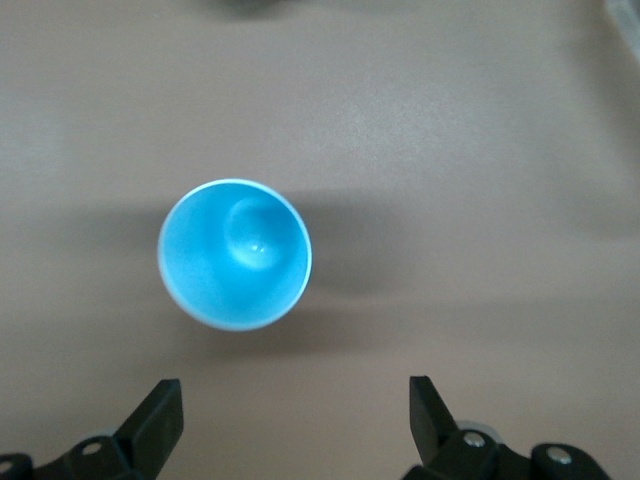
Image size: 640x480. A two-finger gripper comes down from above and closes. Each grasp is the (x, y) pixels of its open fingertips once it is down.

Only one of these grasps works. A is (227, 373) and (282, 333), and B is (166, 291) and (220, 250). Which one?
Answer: B

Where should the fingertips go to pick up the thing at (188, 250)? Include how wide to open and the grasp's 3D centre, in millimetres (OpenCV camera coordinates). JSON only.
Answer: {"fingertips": [[197, 182], [309, 291]], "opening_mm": 90, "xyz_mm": [-39, -2, 224]}

